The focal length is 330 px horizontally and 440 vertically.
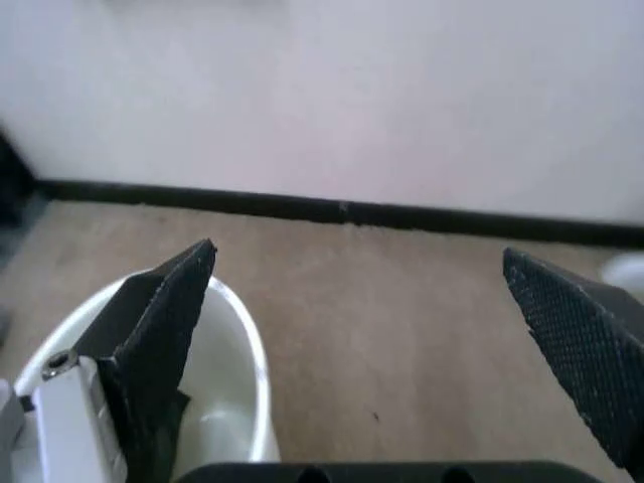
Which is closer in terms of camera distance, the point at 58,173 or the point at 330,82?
the point at 330,82

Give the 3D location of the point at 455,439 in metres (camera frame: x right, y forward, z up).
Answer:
(0.217, 0.515, -0.233)

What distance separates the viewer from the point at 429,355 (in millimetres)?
584

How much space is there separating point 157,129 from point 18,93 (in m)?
0.295

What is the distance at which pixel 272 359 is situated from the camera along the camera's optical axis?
60.7cm

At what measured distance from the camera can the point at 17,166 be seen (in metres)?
0.783

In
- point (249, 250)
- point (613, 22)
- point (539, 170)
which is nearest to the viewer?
point (613, 22)

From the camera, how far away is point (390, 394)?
0.557 metres

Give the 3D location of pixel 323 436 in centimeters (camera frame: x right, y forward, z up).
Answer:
(0.8, 53.5, -23.7)

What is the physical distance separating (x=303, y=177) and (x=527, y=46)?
41.8 cm

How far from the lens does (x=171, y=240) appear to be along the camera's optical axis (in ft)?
2.524

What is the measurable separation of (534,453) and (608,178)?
0.385 metres

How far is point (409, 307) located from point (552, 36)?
39.2 centimetres

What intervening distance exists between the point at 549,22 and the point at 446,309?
377mm

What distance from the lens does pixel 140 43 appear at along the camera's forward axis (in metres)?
0.563

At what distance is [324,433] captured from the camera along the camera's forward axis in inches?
21.14

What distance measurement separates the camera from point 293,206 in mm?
743

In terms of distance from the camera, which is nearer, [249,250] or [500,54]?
[500,54]

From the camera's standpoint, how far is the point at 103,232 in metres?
0.798

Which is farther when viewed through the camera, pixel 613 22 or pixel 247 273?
pixel 247 273

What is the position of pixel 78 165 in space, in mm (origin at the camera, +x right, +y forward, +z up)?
(-579, 781, 141)

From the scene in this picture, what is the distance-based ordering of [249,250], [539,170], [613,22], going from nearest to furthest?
[613,22] → [539,170] → [249,250]

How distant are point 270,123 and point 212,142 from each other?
13.8cm
